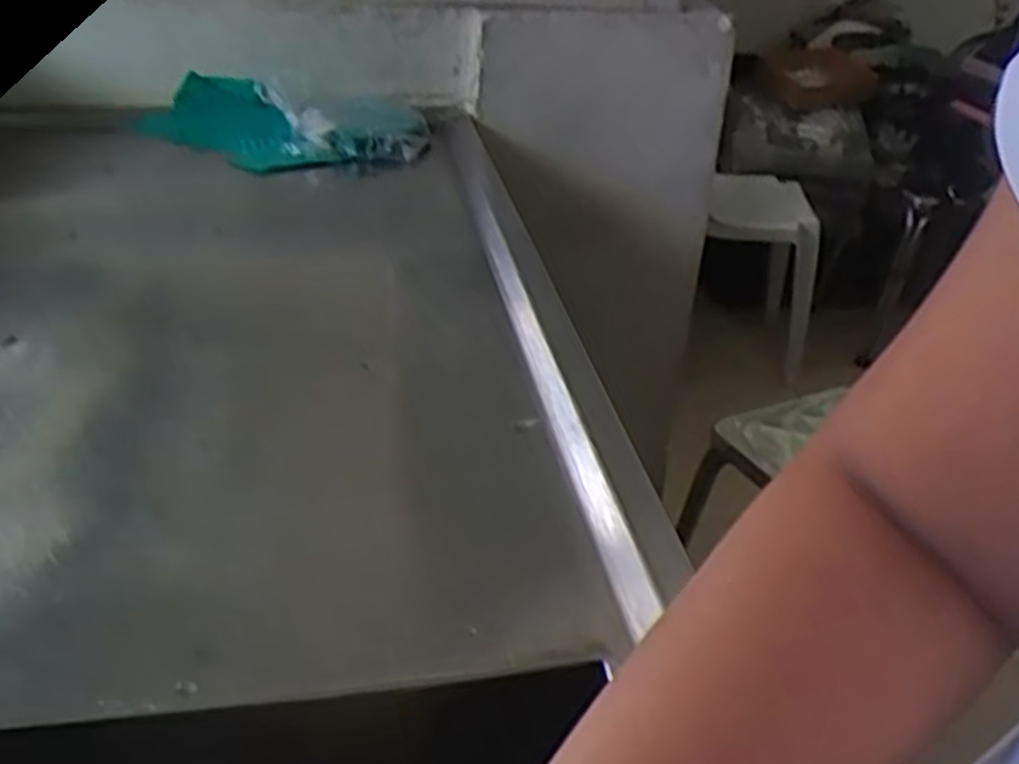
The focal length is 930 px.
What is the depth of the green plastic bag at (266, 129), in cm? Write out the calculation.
Opposite edges: (144, 113), (422, 153)
True span ~ 28.3 cm
Span in pixels = sqrt((422 - 144)**2 + (153 - 113)**2) = 281 px
Depth = focal length * true span / span in pixels = 930 * 28.3 / 281 = 93.7 cm
